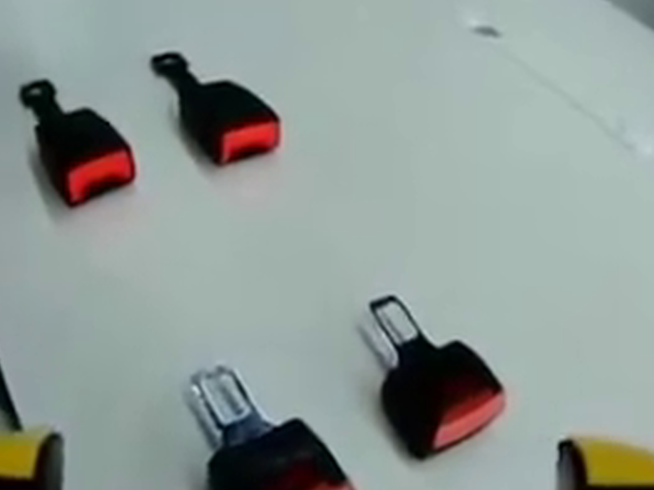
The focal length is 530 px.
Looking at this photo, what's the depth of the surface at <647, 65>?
About 68.9 centimeters from the camera.
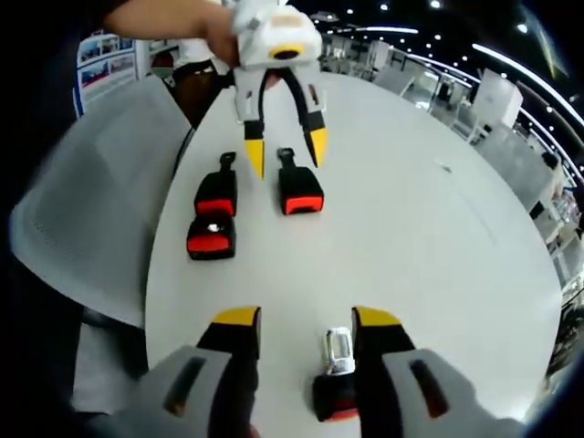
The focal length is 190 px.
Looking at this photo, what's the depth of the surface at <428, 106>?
About 347.5 centimeters from the camera.
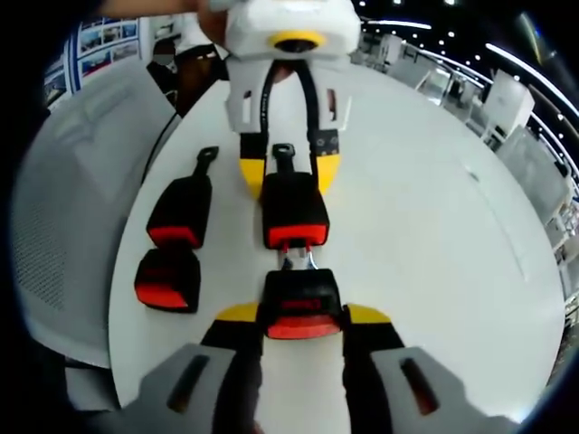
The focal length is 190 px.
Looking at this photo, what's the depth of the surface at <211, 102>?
About 36.9 centimeters from the camera.
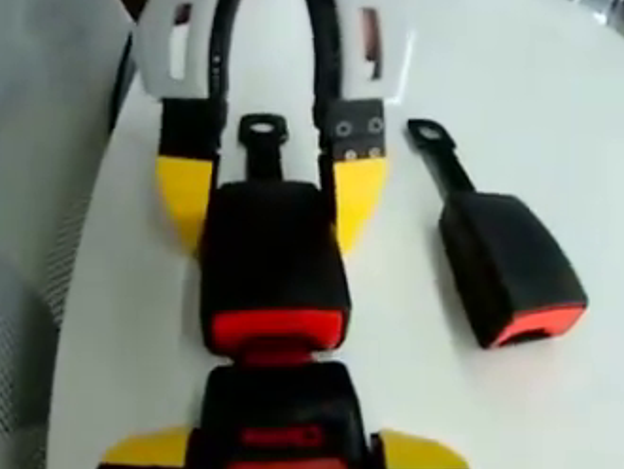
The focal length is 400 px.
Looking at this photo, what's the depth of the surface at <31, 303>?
About 15.5 centimeters from the camera.
